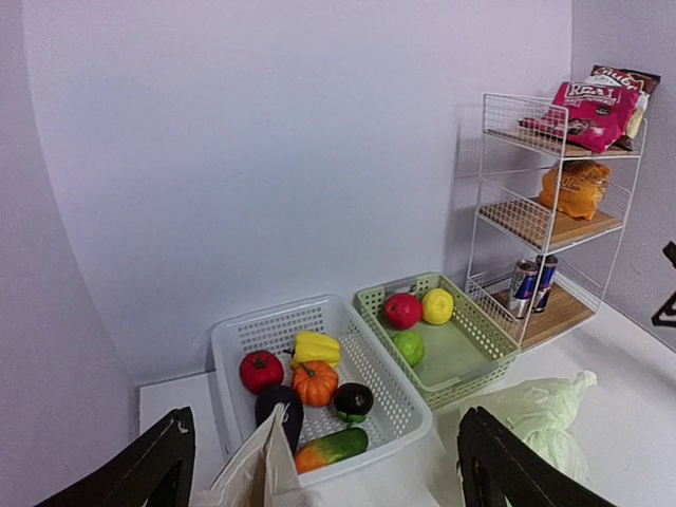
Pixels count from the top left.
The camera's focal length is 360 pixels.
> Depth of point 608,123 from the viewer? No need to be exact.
51 cm.
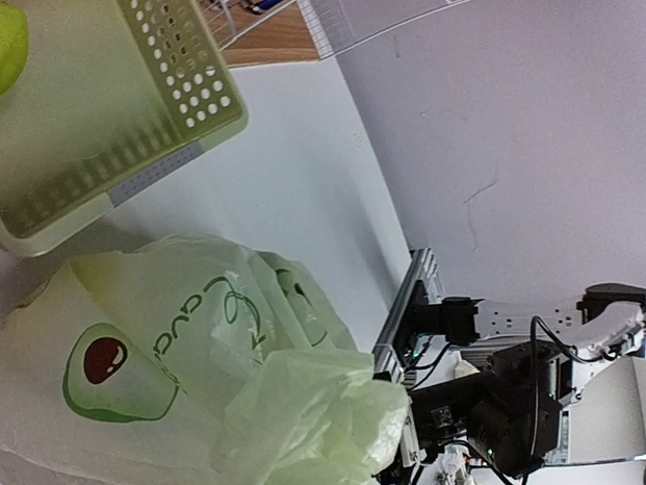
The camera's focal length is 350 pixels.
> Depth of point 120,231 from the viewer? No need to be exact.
25 cm.
